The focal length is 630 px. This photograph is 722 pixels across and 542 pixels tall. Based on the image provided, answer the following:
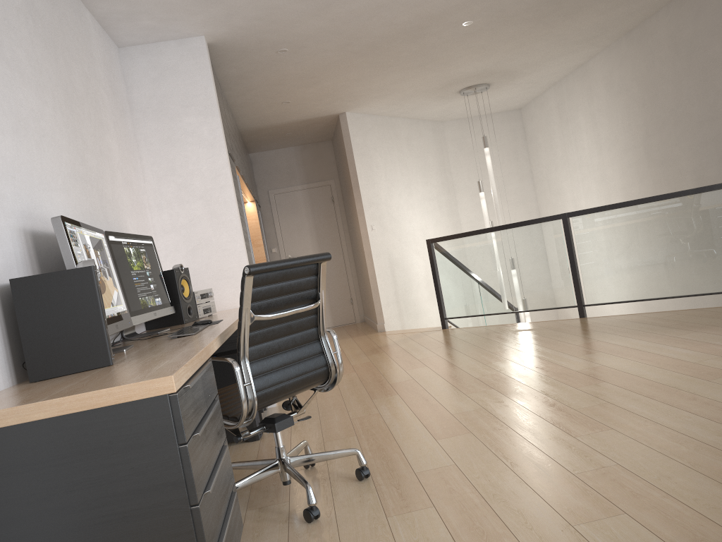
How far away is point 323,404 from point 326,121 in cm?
454

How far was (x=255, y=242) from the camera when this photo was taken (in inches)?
308

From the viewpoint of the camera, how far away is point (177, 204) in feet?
14.6

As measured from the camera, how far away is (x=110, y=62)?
13.3 ft

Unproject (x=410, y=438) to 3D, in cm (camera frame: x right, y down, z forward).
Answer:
(25, 84, 315)

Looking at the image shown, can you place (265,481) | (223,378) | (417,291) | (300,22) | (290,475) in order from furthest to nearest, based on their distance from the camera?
(417,291)
(300,22)
(223,378)
(265,481)
(290,475)

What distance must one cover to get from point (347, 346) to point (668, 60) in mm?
4245

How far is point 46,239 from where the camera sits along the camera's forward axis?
2448mm

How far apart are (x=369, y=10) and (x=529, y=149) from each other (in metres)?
5.42

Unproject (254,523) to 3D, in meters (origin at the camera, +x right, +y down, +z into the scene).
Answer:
(-0.42, 0.99, 2.44)

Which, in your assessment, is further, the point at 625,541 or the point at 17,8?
the point at 17,8

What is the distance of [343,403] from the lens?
4206mm

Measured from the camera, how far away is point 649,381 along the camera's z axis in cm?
338

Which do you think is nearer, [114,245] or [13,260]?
[13,260]

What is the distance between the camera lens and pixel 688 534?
5.84 feet

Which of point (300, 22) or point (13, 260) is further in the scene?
point (300, 22)

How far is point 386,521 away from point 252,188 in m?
6.03

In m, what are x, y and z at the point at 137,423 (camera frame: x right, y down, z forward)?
(-0.53, 0.37, 1.50)

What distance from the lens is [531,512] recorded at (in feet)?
6.87

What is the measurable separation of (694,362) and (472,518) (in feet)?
7.04

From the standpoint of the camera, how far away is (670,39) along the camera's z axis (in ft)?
18.9

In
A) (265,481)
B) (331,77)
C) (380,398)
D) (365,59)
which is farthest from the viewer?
(331,77)

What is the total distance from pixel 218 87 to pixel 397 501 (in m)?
3.76
